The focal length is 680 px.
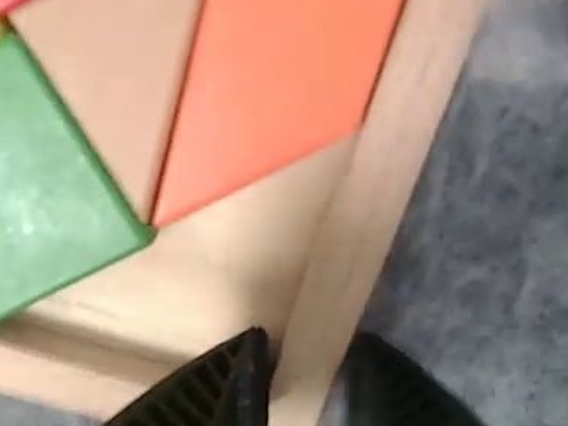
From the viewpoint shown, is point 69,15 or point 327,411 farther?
point 327,411

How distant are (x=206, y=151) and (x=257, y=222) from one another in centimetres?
1.6

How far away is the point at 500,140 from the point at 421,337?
40 millimetres

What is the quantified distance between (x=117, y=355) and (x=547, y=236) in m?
0.084

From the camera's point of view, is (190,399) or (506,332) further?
(506,332)

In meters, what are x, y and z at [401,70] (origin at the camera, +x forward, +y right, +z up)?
(0.107, 0.019, 0.022)

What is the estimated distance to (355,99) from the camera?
110mm

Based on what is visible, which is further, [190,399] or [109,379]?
[109,379]

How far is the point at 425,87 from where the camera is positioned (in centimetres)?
10.8

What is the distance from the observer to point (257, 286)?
126mm

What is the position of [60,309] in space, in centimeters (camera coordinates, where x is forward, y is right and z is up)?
(13.0, -4.3, -1.9)

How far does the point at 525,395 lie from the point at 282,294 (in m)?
0.053

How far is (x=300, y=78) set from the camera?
0.357 ft

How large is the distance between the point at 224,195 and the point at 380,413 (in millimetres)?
45

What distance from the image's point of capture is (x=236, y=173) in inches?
4.54

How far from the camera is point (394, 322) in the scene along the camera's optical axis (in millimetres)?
128

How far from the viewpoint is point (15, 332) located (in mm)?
129

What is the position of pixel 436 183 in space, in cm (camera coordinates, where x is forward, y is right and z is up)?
(11.9, 2.7, 0.5)

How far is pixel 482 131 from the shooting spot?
0.115 m

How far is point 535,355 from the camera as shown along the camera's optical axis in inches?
5.07

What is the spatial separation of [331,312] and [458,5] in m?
0.055
